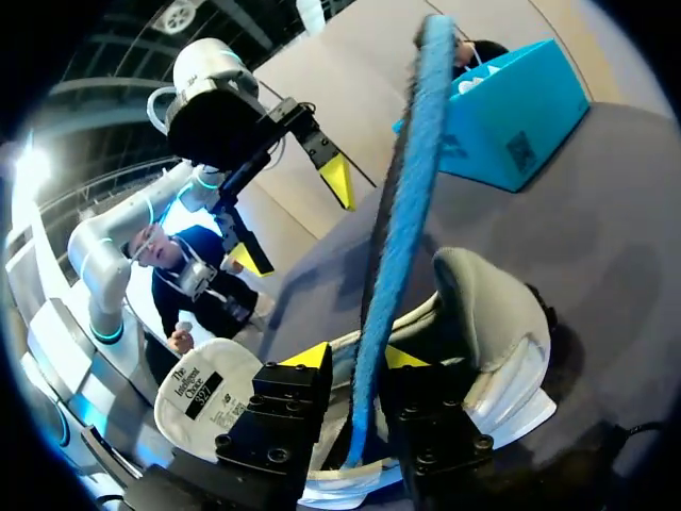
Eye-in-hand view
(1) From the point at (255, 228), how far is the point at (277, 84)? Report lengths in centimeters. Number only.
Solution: 125
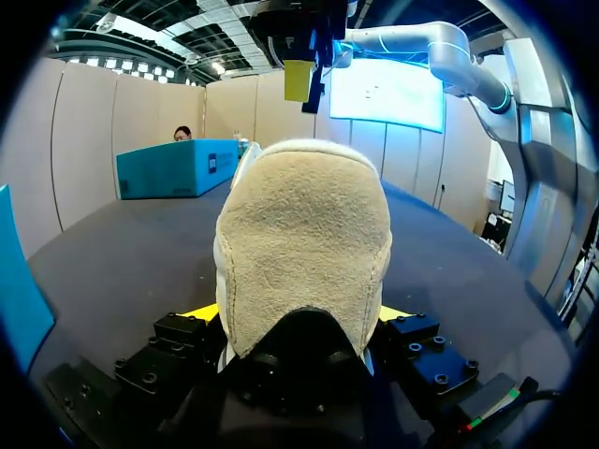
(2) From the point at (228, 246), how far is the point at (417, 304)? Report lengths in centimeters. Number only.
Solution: 17
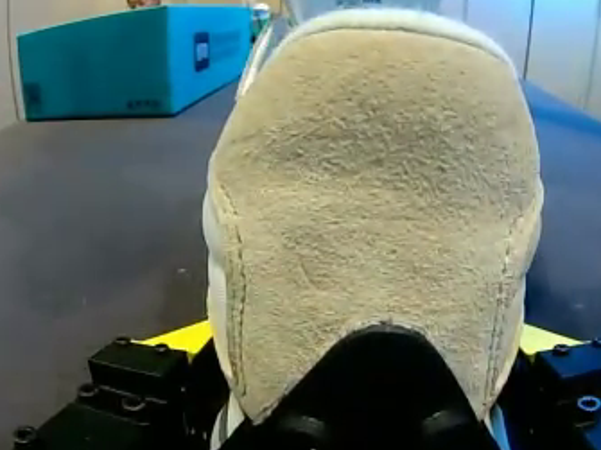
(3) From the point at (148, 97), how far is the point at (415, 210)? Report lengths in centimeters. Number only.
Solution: 46
